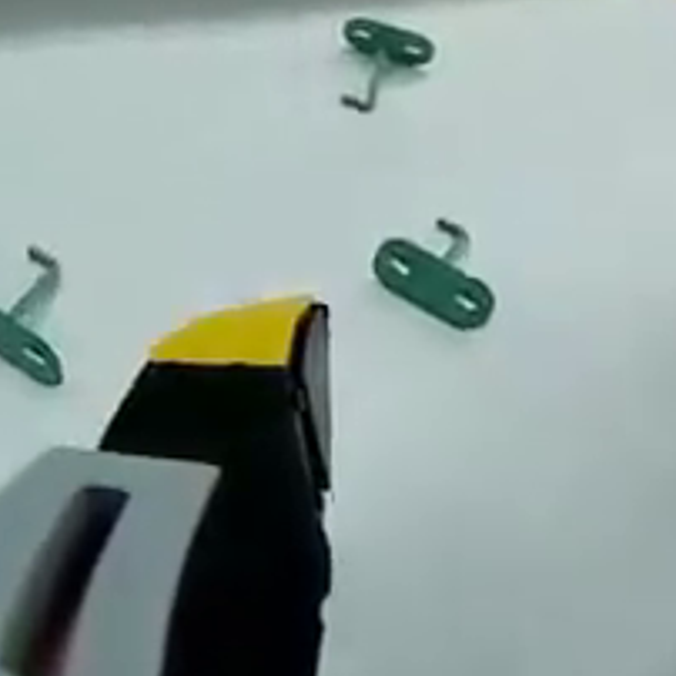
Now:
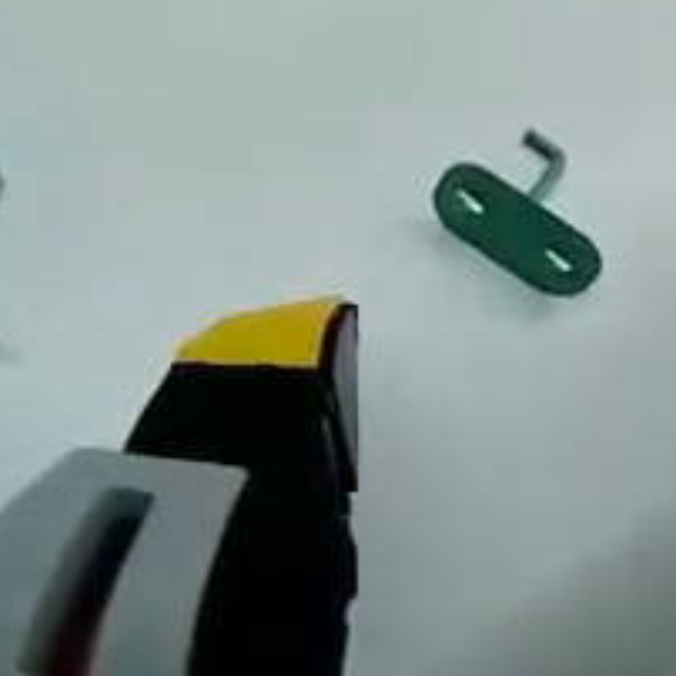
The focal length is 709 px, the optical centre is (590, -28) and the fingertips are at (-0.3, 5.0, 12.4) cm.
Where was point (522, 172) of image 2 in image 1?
[437, 245]
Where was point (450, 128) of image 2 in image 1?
[380, 217]
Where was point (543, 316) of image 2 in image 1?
[459, 346]
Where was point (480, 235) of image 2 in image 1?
[408, 289]
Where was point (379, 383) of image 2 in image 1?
[344, 395]
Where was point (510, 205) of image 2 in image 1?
[428, 266]
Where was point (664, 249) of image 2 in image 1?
[549, 294]
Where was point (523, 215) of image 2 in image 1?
[438, 273]
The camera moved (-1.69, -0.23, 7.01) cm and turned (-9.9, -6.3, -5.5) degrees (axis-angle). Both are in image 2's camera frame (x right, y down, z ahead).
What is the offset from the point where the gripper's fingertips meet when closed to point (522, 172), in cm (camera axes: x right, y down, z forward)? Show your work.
In image 1: (437, 245)
Lens distortion: too large to triangulate
Depth by eye ≈ 19.2 cm
Right of the camera ≈ -1.9 cm
Down from the camera ≈ 5.6 cm
Offset = (right, down, depth) − fingertips = (-1.9, 5.6, 19.2) − (-0.3, 5.0, 12.4) = (-1.6, 0.6, 6.8) cm
Would closing now pinch that exact spot? no
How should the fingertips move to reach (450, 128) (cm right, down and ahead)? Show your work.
In image 1: (380, 217)
Lens distortion: too large to triangulate
Depth by eye ≈ 19.3 cm
Right of the camera ≈ -3.9 cm
Down from the camera ≈ 4.4 cm
Offset = (right, down, depth) − fingertips = (-3.9, 4.4, 19.3) − (-0.3, 5.0, 12.4) = (-3.6, -0.6, 6.9) cm
Would closing now pinch that exact spot? no
